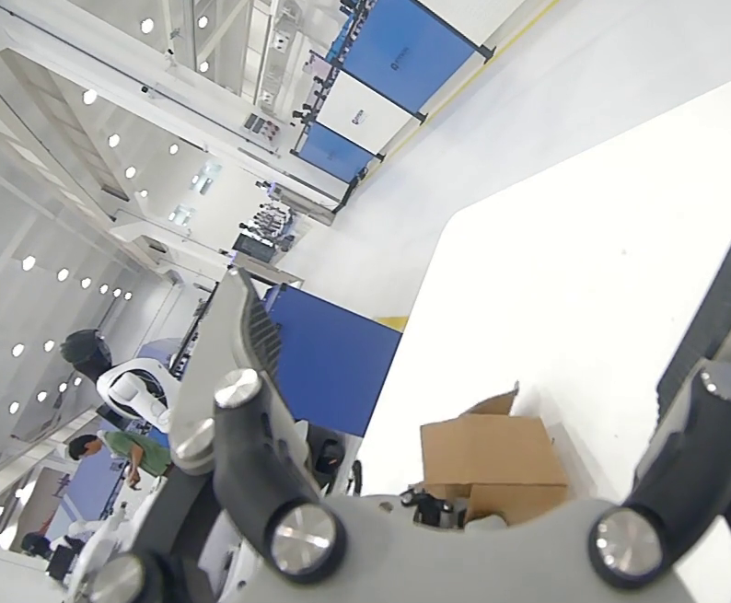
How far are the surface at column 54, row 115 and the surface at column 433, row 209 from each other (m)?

4.94 m

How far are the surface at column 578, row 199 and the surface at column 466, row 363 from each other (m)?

0.27 m

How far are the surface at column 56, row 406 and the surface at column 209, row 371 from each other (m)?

7.87 m

